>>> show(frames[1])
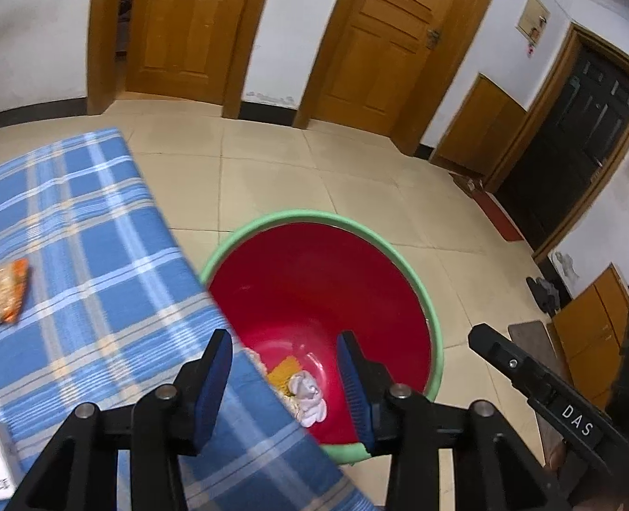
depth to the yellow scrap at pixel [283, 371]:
0.413 meters.
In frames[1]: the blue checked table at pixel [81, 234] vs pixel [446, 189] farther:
Pixel [446, 189].
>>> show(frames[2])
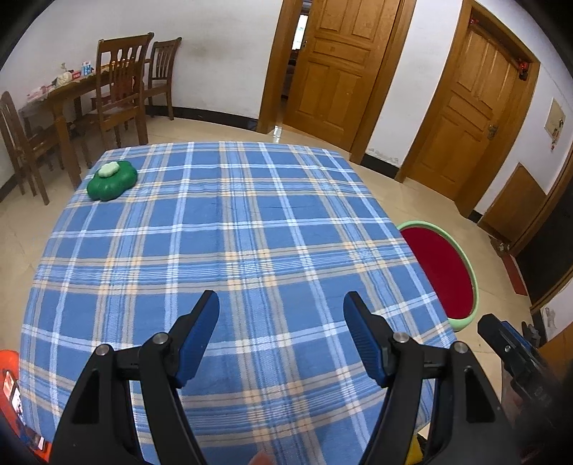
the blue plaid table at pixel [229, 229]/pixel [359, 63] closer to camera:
The blue plaid table at pixel [229, 229].
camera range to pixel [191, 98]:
1.744 meters.
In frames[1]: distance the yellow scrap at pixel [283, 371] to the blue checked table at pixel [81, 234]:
0.338 meters.
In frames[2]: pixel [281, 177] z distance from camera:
0.371 meters.
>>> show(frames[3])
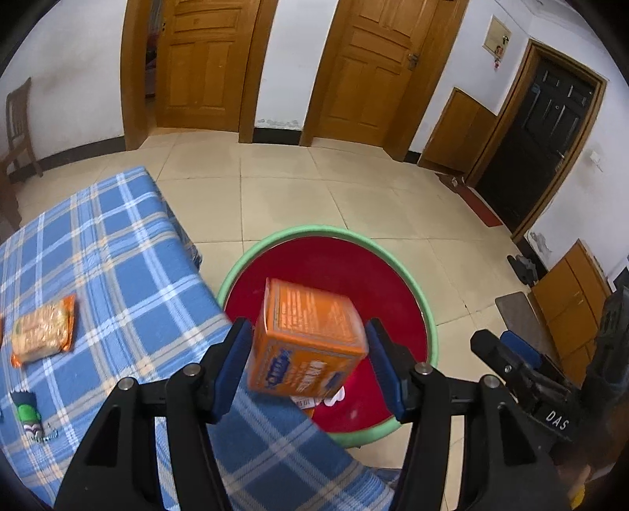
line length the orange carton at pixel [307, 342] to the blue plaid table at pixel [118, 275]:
0.197 meters.
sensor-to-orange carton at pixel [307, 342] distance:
0.097 meters.
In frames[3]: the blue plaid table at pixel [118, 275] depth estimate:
0.174 meters.
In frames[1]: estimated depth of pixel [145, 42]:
1.255 meters.
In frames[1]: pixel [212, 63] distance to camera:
1.441 meters.
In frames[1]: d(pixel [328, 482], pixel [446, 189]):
2.125 meters.
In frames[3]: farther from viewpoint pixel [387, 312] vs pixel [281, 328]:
Pixel [387, 312].
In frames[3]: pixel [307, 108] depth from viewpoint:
1.461 meters.
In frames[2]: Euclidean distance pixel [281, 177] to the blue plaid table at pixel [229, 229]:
0.153 meters.
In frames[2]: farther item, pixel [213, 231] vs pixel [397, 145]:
Pixel [397, 145].
